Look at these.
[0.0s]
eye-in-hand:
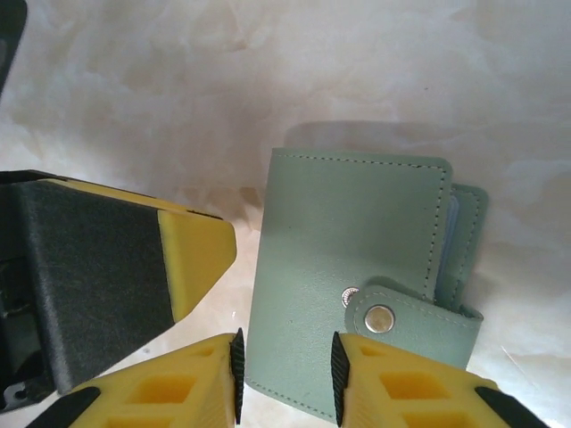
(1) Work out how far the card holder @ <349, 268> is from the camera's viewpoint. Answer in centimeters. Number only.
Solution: 12.7
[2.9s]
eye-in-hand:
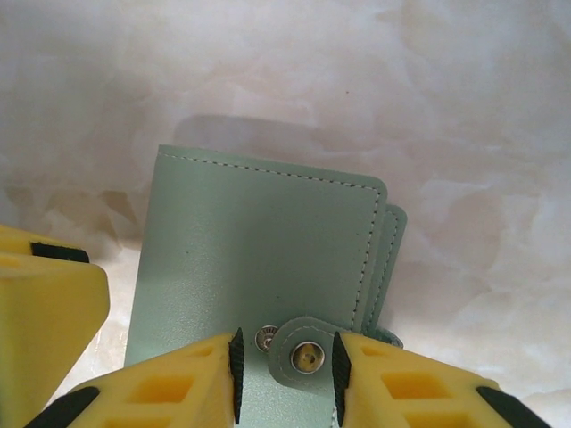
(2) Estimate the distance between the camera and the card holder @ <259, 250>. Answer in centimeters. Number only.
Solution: 10.2
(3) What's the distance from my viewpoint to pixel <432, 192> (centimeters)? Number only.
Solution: 11.5
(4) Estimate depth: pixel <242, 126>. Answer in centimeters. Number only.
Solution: 11.7
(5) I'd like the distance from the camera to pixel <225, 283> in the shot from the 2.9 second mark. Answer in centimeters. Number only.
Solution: 10.4
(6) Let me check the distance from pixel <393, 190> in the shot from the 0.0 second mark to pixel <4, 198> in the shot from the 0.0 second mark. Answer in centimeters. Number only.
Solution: 11.1
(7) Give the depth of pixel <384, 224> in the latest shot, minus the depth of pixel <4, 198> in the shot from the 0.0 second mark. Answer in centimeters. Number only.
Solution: 2.6
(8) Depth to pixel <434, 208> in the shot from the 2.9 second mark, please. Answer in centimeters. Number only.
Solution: 11.6
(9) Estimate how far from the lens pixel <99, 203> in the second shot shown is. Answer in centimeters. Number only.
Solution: 12.4
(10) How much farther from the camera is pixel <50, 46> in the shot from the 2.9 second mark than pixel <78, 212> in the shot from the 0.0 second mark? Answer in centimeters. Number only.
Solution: 2.8
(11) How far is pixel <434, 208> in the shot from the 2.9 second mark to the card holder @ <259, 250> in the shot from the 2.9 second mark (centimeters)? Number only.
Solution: 6.0
